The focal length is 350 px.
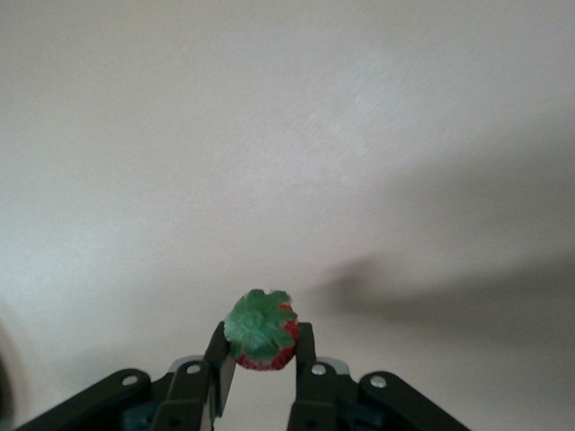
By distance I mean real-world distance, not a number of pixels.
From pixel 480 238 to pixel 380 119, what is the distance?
3.03 inches

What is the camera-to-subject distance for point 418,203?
0.584 ft

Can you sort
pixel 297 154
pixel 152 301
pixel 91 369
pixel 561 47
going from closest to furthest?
pixel 561 47
pixel 297 154
pixel 152 301
pixel 91 369

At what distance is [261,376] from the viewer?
0.773 feet

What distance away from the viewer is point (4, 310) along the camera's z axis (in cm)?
34.4

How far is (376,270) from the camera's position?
0.193 m

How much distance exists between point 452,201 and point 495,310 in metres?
0.059

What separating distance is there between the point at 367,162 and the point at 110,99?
0.187 meters

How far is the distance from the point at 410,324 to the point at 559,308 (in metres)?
0.069

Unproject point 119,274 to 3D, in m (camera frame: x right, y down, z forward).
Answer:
(-0.134, 0.045, 0.272)

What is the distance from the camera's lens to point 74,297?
29.9cm

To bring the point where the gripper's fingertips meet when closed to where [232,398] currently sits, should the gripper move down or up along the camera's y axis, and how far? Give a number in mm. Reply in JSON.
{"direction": "down", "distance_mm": 71}

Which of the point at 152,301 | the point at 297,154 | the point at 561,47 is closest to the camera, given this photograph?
the point at 561,47

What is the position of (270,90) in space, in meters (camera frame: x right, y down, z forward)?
(-0.011, -0.072, 0.198)

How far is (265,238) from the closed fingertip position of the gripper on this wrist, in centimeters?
7.0

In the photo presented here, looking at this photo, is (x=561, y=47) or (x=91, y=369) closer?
(x=561, y=47)

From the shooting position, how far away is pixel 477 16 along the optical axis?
15.4 cm

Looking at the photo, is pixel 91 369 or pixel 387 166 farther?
pixel 91 369

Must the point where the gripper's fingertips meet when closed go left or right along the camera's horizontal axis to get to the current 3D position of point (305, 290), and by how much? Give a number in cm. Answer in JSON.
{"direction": "right", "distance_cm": 2.1}

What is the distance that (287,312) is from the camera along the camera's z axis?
144 millimetres

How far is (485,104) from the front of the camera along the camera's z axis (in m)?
0.159

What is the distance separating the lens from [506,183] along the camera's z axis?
0.161 metres

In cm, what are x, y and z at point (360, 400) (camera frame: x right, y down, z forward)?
(2.2, 5.7, 10.8)

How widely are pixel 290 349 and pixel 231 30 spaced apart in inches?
6.92

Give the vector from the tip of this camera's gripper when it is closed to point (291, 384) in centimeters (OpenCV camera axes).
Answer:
(1.2, 5.1, 6.4)

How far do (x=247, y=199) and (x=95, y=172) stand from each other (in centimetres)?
13.2

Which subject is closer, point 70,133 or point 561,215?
point 561,215
